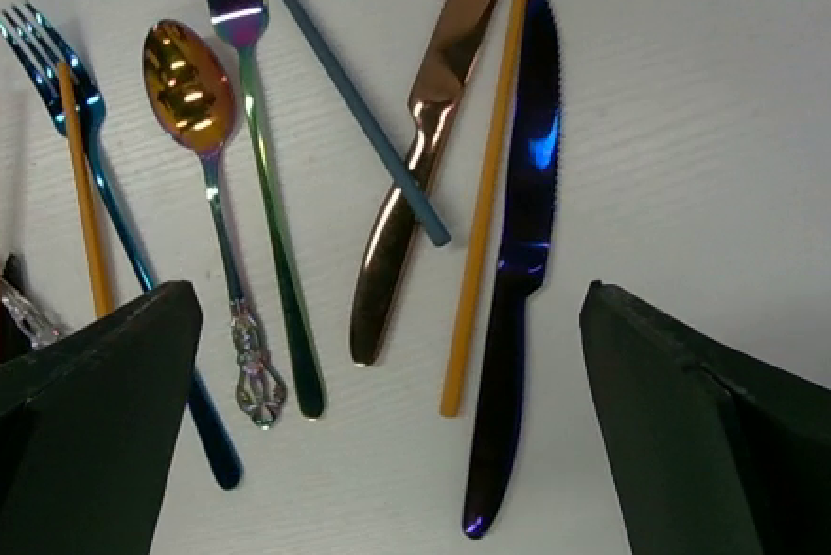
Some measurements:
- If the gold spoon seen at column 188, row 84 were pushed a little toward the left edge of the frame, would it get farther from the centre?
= yes
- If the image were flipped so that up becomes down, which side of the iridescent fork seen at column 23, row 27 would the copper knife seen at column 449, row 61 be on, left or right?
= right
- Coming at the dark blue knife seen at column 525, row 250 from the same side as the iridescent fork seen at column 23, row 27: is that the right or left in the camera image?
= left
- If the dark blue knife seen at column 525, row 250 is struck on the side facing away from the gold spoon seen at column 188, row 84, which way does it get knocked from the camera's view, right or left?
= left
